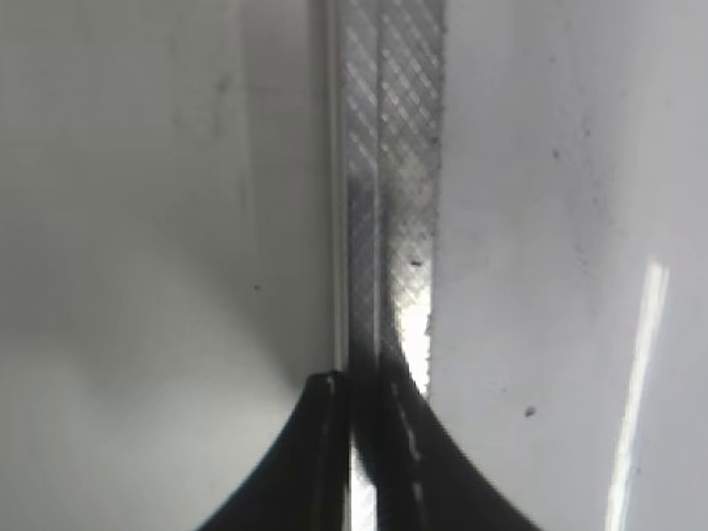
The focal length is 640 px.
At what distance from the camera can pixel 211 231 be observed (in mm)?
108

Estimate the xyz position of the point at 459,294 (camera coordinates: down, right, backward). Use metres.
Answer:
(0.005, 0.019, -0.117)

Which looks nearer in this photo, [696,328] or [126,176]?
[126,176]

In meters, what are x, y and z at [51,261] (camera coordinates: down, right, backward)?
(-0.001, -0.050, -0.106)

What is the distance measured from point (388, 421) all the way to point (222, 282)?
1.47 inches

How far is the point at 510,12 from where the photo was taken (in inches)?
3.92

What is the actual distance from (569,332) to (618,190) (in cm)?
2.8

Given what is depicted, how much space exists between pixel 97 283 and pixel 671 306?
0.344 ft

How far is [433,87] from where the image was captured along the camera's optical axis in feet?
0.337

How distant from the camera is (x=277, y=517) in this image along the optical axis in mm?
75

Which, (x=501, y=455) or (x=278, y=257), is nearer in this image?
(x=278, y=257)

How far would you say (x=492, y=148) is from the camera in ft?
0.353

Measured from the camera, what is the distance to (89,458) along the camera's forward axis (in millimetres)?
122

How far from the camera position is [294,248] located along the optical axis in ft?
0.365

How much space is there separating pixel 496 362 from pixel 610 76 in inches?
2.12

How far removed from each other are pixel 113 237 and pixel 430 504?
6.6 cm

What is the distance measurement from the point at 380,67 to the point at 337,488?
62 mm

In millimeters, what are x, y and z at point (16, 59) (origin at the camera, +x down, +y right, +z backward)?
(-30, -50, -95)

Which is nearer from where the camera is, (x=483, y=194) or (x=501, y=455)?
(x=483, y=194)

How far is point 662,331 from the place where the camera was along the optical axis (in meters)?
0.127

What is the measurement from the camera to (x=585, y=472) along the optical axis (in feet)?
0.450
